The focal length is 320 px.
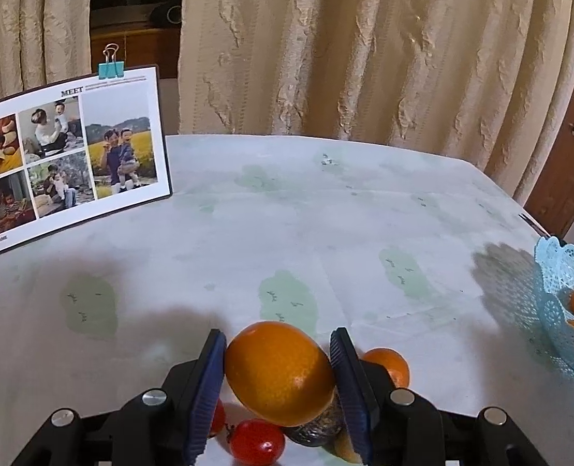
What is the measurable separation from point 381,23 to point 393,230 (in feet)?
1.791

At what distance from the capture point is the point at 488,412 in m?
0.062

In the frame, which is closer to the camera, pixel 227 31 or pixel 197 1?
pixel 197 1

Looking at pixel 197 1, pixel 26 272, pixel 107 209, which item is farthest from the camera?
pixel 197 1

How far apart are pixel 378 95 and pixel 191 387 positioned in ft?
2.448

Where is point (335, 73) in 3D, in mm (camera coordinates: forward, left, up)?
(597, -100, 332)

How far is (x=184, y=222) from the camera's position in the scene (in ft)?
0.965

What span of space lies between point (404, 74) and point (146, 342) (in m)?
0.703

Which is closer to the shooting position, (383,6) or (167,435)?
(167,435)

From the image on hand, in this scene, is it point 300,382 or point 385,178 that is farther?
point 385,178

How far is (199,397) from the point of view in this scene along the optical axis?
0.076 m

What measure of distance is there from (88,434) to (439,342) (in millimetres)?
243

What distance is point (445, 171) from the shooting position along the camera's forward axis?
0.513 metres

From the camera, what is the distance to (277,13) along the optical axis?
47.1cm

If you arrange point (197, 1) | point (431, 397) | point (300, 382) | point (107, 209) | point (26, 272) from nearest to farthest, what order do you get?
point (300, 382)
point (431, 397)
point (26, 272)
point (107, 209)
point (197, 1)

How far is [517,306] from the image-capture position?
270mm

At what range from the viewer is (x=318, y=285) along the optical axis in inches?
10.11

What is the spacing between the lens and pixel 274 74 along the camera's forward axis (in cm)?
53.9

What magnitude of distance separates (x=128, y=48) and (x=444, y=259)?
26.08 inches

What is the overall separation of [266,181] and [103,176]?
0.607ft

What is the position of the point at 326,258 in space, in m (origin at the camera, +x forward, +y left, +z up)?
(0.284, -0.035, -0.023)

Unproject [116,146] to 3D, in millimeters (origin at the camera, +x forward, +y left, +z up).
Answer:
(271, 164, 87)

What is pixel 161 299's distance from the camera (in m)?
0.219
